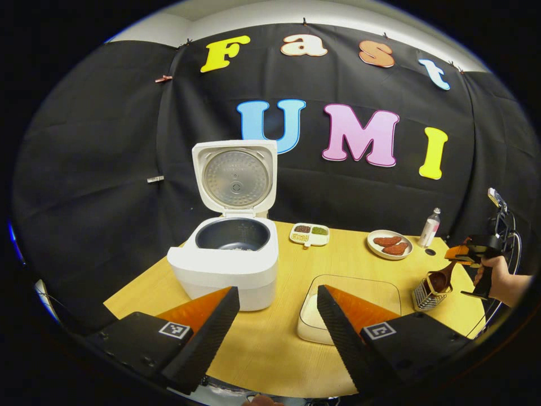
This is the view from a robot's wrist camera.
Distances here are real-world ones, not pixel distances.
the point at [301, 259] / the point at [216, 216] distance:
0.630 m
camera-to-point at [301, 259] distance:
0.575 m
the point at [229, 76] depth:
0.716 m
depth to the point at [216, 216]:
1.023 m
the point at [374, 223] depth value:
0.768 m
